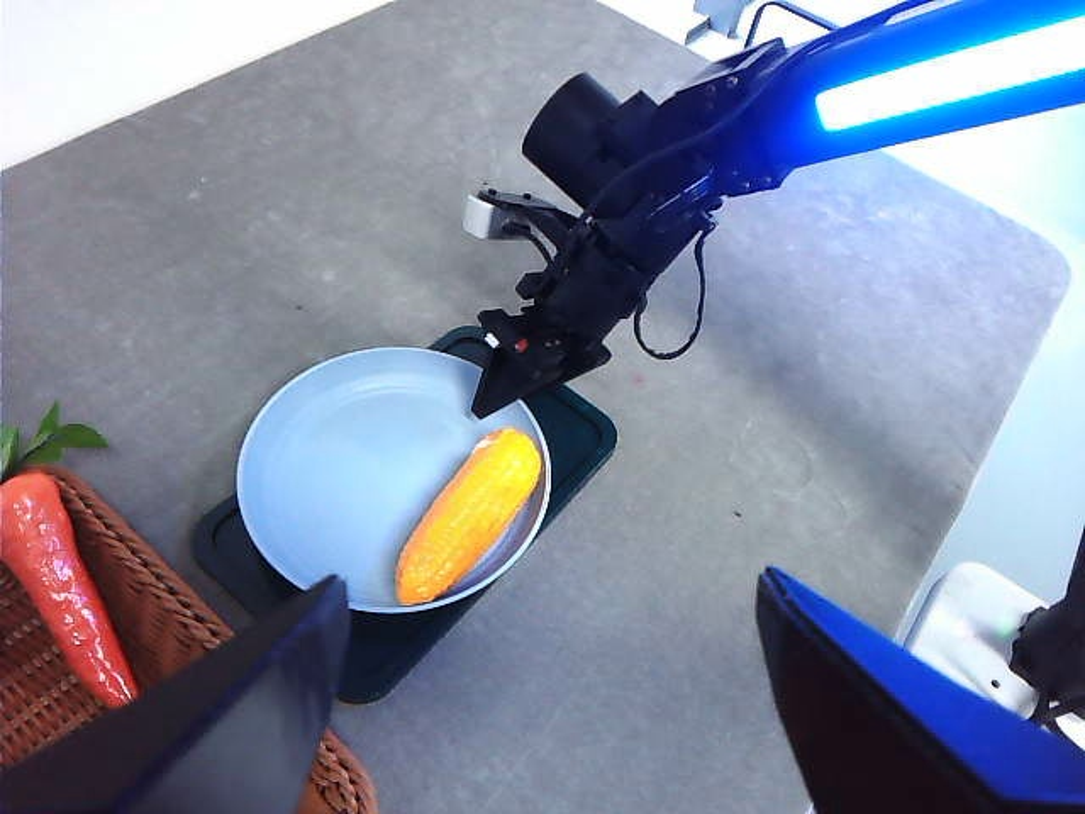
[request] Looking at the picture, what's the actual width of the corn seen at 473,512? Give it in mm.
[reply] Probably around 47 mm.
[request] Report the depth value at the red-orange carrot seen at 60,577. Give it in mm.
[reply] Looks like 408 mm.
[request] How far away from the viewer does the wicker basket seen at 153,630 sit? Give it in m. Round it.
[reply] Its depth is about 0.42 m.
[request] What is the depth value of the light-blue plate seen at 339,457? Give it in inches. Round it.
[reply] Around 21 in.
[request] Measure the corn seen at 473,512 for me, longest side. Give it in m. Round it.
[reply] Looks like 0.14 m.
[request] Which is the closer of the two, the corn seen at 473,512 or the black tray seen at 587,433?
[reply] The corn, it seems.
